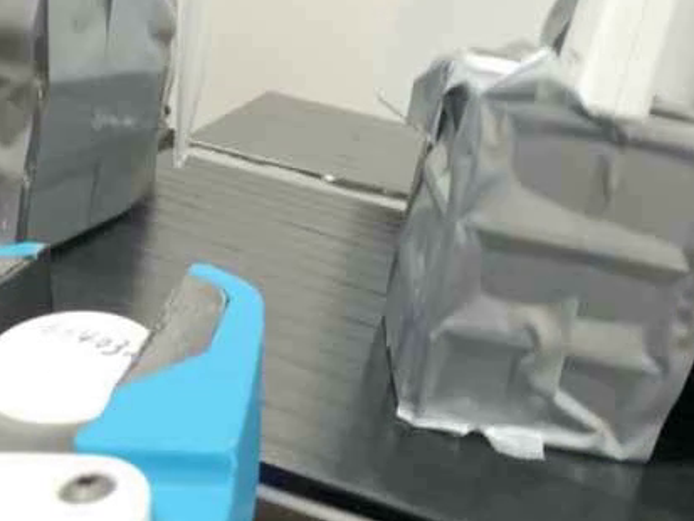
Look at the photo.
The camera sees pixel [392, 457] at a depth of 9.0 inches.
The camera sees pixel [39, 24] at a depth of 9.8 inches.
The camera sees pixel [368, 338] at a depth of 11.6 inches.
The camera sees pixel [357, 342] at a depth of 11.4 inches.
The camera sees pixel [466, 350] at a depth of 9.4 inches.
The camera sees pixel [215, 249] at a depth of 13.6 inches.
